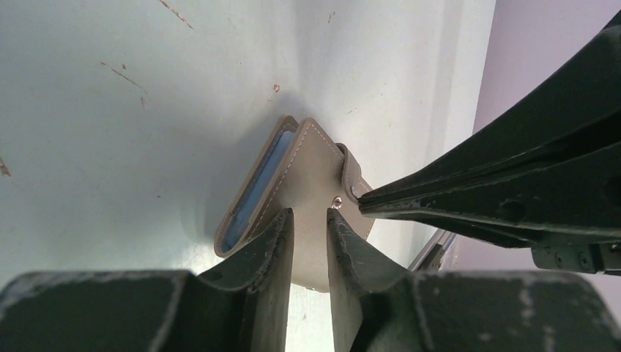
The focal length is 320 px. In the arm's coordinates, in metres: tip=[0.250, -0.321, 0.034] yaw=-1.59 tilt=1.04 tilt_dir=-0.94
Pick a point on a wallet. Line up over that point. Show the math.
Wallet: pixel (305, 179)
Where the gripper would land: (265, 200)
Error right in the image ≈ 0.007 m
Error up in the image ≈ 0.015 m
Image right, in the arm's axes = (cos(yaw), sin(yaw)) = (cos(-1.59), sin(-1.59)) = (-0.019, -1.000)
Image up, in the arm's axes = (-sin(yaw), cos(yaw)) = (1.000, -0.019)
Move = error right * image right + error up * image up = 0.007 * (-0.019, -1.000) + 0.015 * (1.000, -0.019) = (0.015, -0.007) m
Target = tip + move = (0.250, -0.321) + (0.015, -0.007) = (0.265, -0.328) m
Length of the move = sqrt(0.015^2 + (-0.007)^2) = 0.017 m
Lined up before moving (within 0.02 m)? 0.017 < 0.02, so yes
